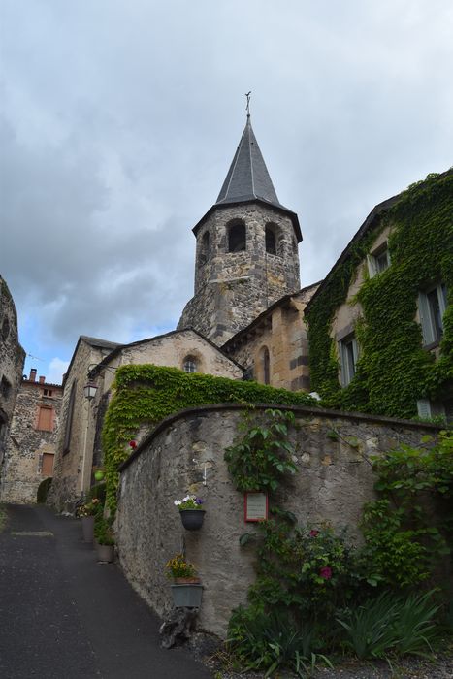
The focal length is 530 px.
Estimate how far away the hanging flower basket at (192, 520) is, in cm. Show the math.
Endpoints: (179, 513), (205, 513)
True span ≈ 28.0 cm
Span in pixels = 205 − 179 = 26 px
Depth = focal length × true span / span in pixels = 530 × 28.0 / 26 = 570.8 cm
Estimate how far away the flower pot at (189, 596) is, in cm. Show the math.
Endpoints: (171, 595), (202, 595)
True span ≈ 31.7 cm
Span in pixels = 202 − 171 = 31 px
Depth = focal length × true span / span in pixels = 530 × 31.7 / 31 = 542.0 cm
